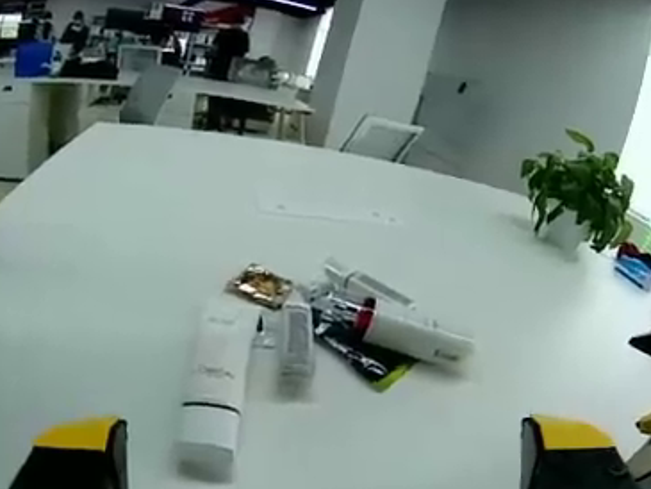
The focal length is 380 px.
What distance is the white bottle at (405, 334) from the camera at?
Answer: About 14.2 inches.
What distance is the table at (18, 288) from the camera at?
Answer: About 11.8 inches.
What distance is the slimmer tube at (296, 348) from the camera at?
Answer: About 12.2 inches.
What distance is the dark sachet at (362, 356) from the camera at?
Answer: About 14.1 inches.
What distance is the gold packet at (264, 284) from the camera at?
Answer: About 17.1 inches.
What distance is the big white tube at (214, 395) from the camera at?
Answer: About 9.5 inches.
